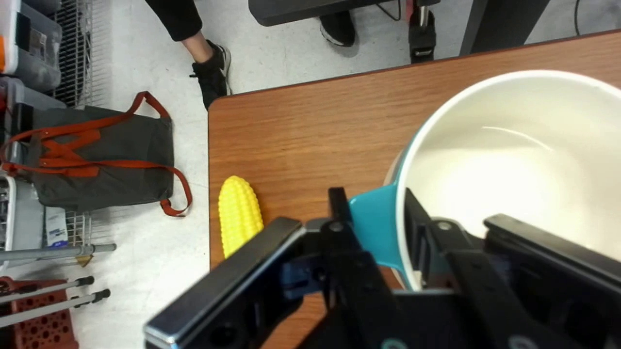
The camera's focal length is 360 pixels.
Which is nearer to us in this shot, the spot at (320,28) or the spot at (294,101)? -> the spot at (294,101)
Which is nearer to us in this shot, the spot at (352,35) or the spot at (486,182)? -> the spot at (486,182)
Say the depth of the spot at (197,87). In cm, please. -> 119.0 centimeters
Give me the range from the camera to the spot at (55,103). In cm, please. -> 111.9 centimeters
